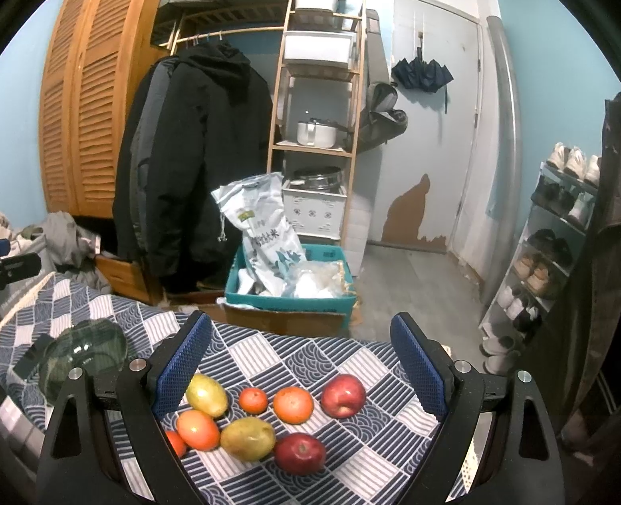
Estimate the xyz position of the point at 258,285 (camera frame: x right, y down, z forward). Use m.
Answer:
(-0.148, 0.094, 0.694)

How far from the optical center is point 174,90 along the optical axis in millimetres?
515

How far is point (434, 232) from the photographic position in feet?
5.568

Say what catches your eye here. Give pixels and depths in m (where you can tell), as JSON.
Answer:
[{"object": "small tangerine", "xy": [253, 400], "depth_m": 0.317}, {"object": "bowl", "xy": [84, 356]}]

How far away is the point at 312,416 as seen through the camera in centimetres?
34.0

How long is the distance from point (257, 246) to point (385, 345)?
16.11 inches

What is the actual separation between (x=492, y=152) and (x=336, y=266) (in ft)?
4.847

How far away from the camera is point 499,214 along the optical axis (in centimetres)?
124.5

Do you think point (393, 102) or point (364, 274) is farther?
point (364, 274)

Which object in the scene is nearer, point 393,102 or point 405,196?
point 393,102

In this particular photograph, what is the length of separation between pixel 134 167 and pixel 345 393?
780 mm

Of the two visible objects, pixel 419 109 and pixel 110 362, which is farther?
pixel 419 109

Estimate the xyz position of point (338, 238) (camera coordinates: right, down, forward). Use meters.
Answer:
(0.101, -0.050, 0.874)

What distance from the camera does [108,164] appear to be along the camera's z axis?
0.631 m

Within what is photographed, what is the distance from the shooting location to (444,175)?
1.491m

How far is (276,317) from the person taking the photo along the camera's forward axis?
0.638 metres

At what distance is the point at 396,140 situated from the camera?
140.9cm

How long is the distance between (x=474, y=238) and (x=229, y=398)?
1.762 m
